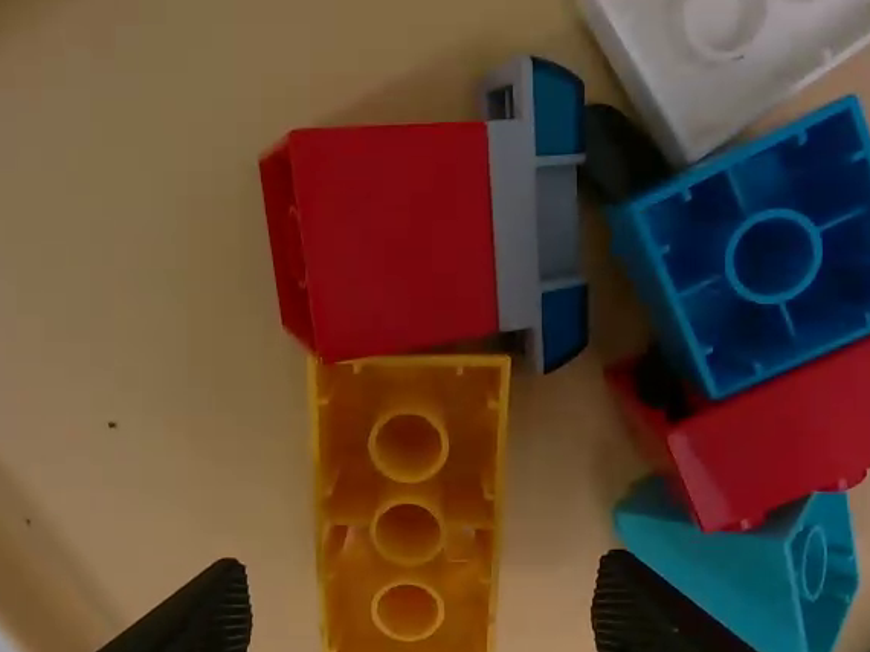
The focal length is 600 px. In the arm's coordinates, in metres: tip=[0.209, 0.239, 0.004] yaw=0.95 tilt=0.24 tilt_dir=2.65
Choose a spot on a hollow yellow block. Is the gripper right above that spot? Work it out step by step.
Hollow yellow block: pixel (408, 649)
Going straight down, the gripper lands at: (425, 542)
Gap right in the picture ≈ -0.003 m
Gap up in the picture ≈ -0.025 m
Picture right, in the arm's axes = (cos(yaw), sin(yaw)) = (cos(0.95), sin(0.95)) = (0.582, 0.813)
Picture up, in the arm's axes = (-sin(yaw), cos(yaw)) = (-0.813, 0.582)
Move = gap right × picture right + gap up × picture up = -0.003 × (0.582, 0.813) + (-0.025) × (-0.813, 0.582) = (0.019, -0.017) m
New position = tip + move = (0.209, 0.239) + (0.019, -0.017) = (0.228, 0.222) m
Length of the move = √(0.019² + (-0.017)²) = 0.025 m
Lined up (within 0.02 m)? 0.025 ≥ 0.02, so no
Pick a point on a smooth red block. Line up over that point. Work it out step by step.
Smooth red block: pixel (396, 237)
Going straight down, the gripper lands at: (425, 542)
Gap right in the picture ≈ -0.004 m
Gap up in the picture ≈ 0.055 m
Picture right, in the arm's axes = (cos(yaw), sin(yaw)) = (cos(0.95), sin(0.95)) = (0.582, 0.813)
Picture up, in the arm's axes = (-sin(yaw), cos(yaw)) = (-0.813, 0.582)
Move = gap right × picture right + gap up × picture up = -0.004 × (0.582, 0.813) + 0.055 × (-0.813, 0.582) = (-0.047, 0.029) m
New position = tip + move = (0.209, 0.239) + (-0.047, 0.029) = (0.162, 0.268) m
Length of the move = √((-0.047)² + 0.029²) = 0.055 m
Lined up to begin with (within 0.02 m)? 0.055 ≥ 0.02, so no
